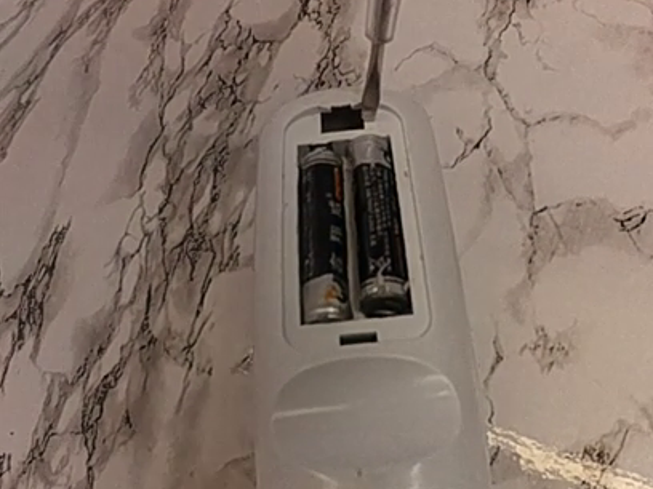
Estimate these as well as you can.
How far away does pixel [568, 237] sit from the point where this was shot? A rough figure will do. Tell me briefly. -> Looks like 19 centimetres.
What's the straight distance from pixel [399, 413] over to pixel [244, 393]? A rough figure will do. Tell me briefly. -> About 12 centimetres.
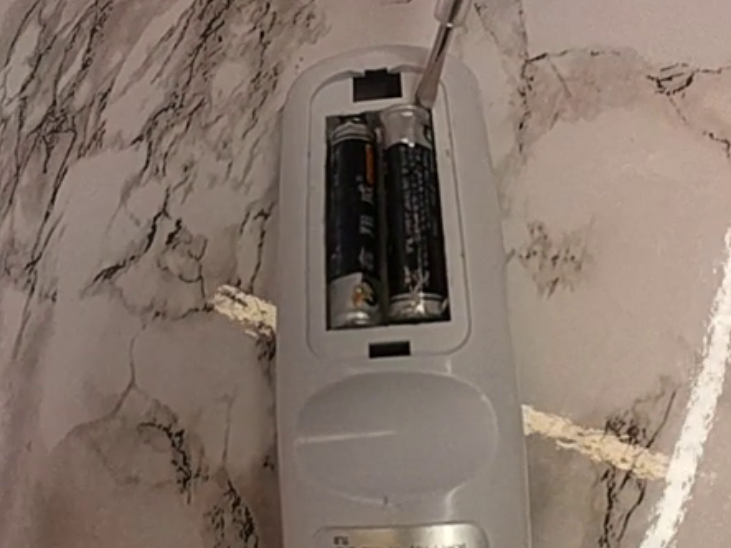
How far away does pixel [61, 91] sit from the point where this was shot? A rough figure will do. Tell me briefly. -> Looks like 16 centimetres.
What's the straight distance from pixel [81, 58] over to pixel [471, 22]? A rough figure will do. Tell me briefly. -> About 12 centimetres.
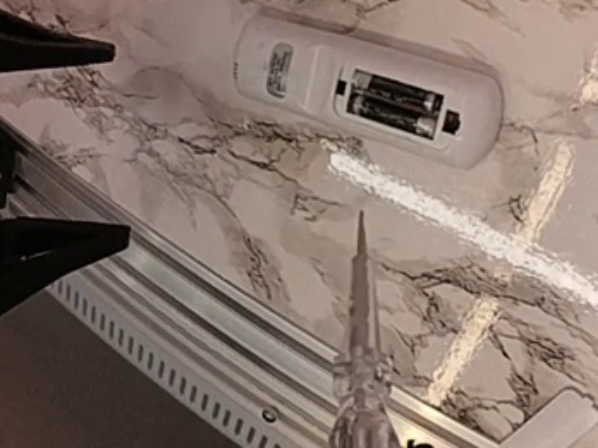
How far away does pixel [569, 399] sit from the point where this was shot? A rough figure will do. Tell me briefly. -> Looks like 28 centimetres.
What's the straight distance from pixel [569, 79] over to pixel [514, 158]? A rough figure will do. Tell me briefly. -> About 5 centimetres.
